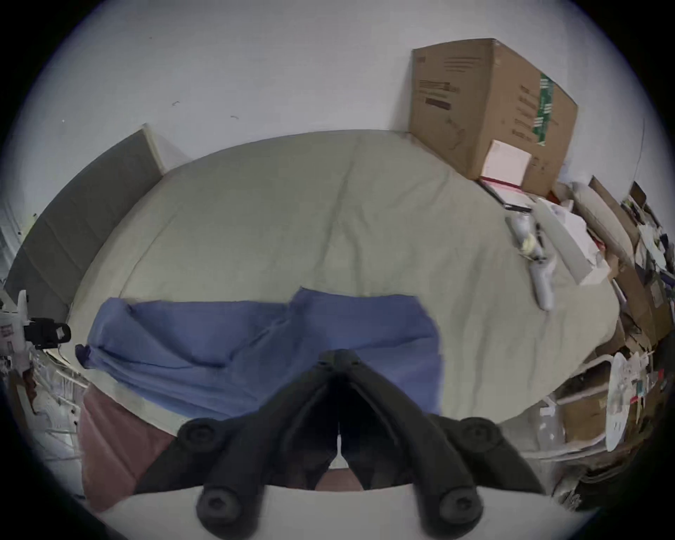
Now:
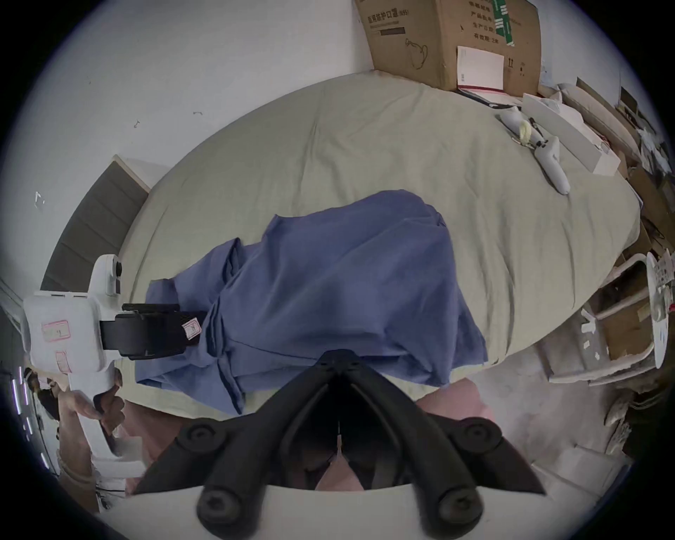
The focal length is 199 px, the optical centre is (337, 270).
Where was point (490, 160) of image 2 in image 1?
[490, 272]
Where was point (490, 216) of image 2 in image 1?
[475, 330]
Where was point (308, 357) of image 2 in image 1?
hidden
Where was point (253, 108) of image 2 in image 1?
[286, 134]
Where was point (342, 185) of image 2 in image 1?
[362, 271]
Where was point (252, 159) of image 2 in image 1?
[278, 200]
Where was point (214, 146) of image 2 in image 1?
[240, 161]
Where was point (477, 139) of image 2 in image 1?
[485, 245]
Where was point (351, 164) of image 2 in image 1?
[372, 249]
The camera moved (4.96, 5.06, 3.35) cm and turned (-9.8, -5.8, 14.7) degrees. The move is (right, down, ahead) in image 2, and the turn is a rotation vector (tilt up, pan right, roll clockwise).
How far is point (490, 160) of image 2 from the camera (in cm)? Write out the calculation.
Match in image 1: (490, 272)
Lens distortion: too large to triangulate
Depth by eye ~ 20.6 cm
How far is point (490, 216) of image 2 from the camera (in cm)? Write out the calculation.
Match in image 1: (475, 330)
Lens distortion: too large to triangulate
Depth by eye ~ 16.9 cm
